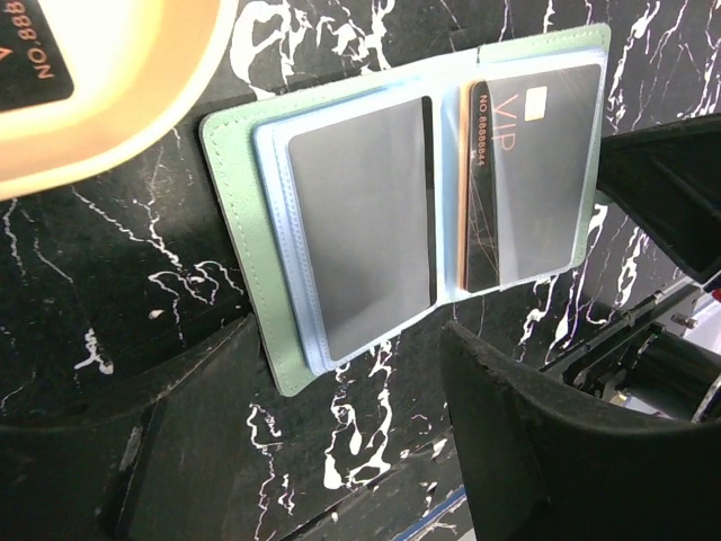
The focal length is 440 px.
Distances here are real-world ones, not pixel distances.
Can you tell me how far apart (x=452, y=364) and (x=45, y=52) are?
0.12 meters

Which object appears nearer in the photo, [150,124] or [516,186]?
[150,124]

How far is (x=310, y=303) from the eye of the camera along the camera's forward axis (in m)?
0.15

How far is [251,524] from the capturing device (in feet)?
0.62

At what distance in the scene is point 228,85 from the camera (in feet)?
0.38

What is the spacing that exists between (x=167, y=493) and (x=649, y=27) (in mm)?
276

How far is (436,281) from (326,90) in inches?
3.44

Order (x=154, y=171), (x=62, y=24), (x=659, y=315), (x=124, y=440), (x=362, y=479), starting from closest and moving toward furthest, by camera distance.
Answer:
(x=124, y=440)
(x=62, y=24)
(x=154, y=171)
(x=362, y=479)
(x=659, y=315)

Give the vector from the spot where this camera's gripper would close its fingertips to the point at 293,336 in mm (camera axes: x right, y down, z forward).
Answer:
(-19, 3, 6)

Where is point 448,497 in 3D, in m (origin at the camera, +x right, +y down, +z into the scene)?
(0.065, 0.150, 0.295)

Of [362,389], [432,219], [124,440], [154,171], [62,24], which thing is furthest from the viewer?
[362,389]

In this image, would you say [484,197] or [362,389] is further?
[362,389]

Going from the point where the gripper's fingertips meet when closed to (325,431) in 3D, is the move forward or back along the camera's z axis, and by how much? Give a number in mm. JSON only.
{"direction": "forward", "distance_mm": 44}

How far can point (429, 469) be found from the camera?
0.865 feet

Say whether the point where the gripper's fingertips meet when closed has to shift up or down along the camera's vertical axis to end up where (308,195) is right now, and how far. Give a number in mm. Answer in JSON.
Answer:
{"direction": "up", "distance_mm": 43}

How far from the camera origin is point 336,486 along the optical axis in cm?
21.4

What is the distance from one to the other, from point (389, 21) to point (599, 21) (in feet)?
0.38

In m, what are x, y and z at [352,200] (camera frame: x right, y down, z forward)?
(0.000, -0.024, 0.143)

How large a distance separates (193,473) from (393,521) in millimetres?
212

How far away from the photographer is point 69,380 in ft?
0.40

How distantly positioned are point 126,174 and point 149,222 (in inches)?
0.55

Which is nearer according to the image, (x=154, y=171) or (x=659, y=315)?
(x=154, y=171)

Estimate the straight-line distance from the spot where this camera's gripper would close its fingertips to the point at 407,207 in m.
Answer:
0.05

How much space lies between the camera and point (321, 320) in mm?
156

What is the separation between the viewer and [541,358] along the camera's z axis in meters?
0.29

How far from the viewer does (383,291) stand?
16.6cm

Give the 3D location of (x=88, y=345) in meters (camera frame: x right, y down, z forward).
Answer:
(-0.074, 0.020, 0.122)
